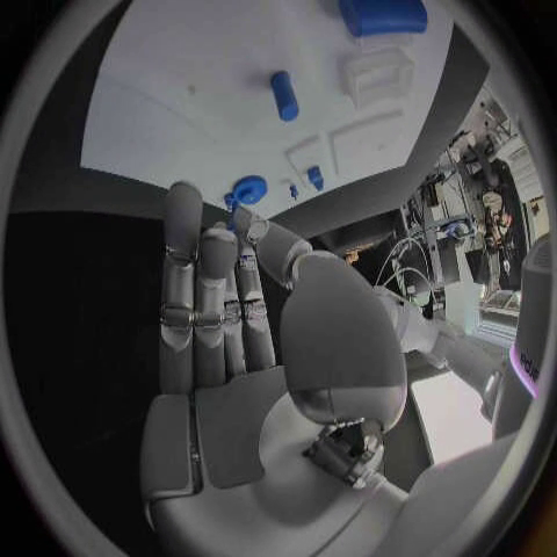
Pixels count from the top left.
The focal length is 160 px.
The camera is separated from point (359, 208) by 0.491 metres.
Point (353, 237) is at a depth of 1.358 metres.
Given point (259, 111) and point (277, 187), the farther one from the lens is point (277, 187).
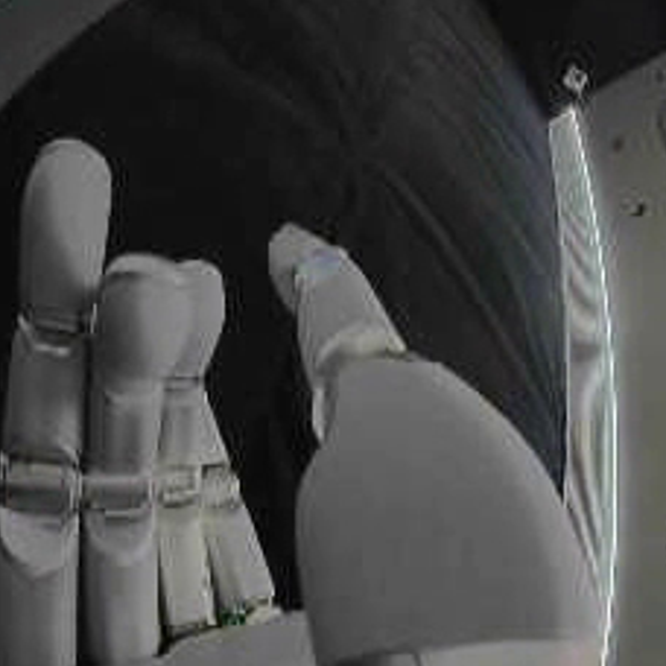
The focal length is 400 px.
The camera is separated from point (600, 299) by 1.996 metres.
Point (533, 395) is at a depth of 1.515 metres.
Given point (445, 296) and point (603, 287), the farther one from the lens is point (603, 287).
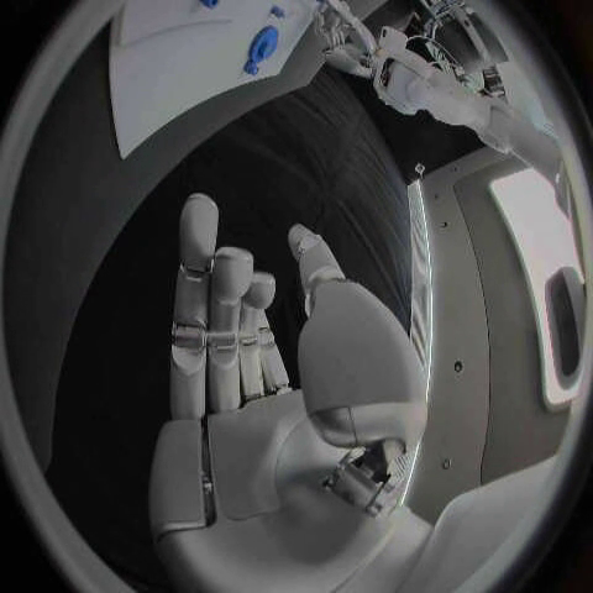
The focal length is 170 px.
The camera is separated from point (413, 287) by 1.758 metres.
Point (397, 282) is at a depth of 1.437 metres.
Given point (383, 278) and point (399, 294), the farther one from the lens is point (399, 294).
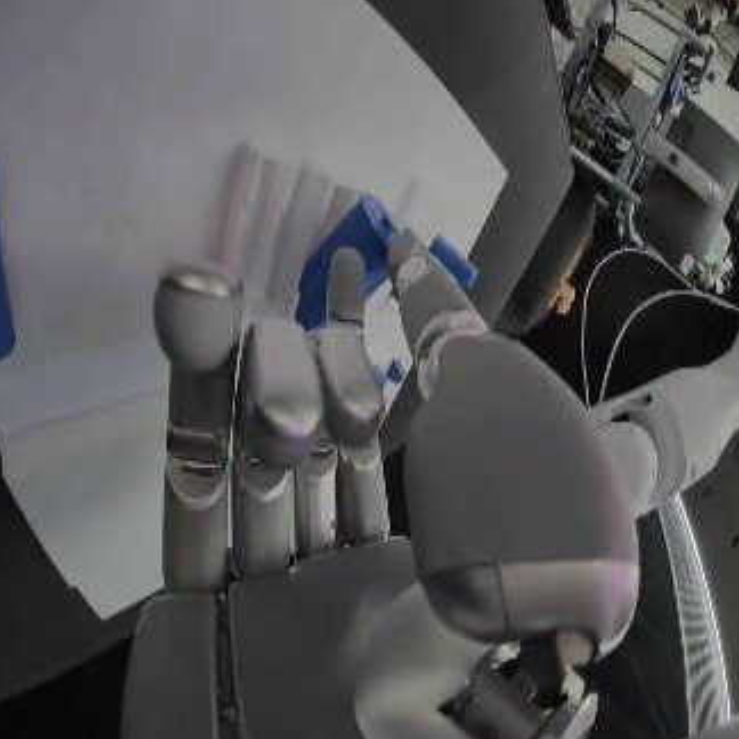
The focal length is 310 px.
The camera is separated from point (350, 197) by 0.157 metres.
Point (149, 279) is at a depth of 0.104 metres.
Given point (557, 254) and point (407, 195), the farther one from the lens is point (557, 254).
